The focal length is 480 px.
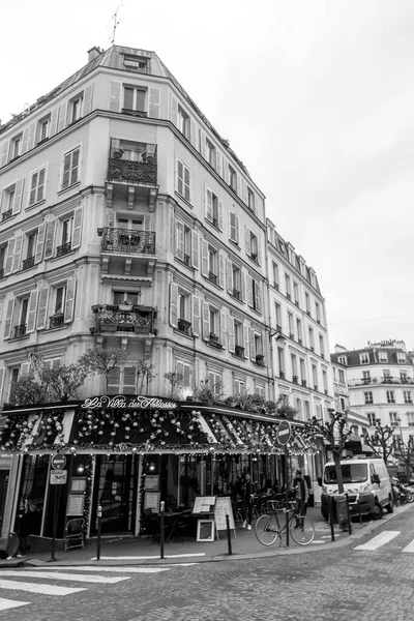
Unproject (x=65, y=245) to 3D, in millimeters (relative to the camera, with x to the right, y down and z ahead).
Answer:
(-5363, -2456, 18234)

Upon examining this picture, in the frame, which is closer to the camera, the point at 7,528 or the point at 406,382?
the point at 7,528

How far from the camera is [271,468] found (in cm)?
2353

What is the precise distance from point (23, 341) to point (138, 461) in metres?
6.67

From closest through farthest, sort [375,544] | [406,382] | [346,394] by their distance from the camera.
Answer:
[375,544], [346,394], [406,382]

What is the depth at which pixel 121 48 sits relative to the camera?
2186 cm

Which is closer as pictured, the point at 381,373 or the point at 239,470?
the point at 239,470

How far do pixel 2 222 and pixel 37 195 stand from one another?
237 cm

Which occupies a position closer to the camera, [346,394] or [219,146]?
[219,146]

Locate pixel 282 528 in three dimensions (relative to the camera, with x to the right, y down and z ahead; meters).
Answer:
(1.91, 5.53, 12.20)

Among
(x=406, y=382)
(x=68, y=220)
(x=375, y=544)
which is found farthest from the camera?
(x=406, y=382)

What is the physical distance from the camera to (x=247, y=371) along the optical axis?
2217 cm

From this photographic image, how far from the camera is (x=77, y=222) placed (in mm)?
18078

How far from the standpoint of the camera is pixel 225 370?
20.4 m

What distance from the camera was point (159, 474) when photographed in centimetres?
1508

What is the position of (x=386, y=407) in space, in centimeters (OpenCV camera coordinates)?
(2155, 1162, 5766)

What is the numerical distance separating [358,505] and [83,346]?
10588mm

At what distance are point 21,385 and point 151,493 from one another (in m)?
5.66

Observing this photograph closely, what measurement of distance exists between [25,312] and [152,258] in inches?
243

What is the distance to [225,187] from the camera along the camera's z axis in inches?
941

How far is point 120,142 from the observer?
19172 millimetres

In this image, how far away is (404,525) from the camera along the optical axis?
15328 mm

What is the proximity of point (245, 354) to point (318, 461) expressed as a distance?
11728 millimetres
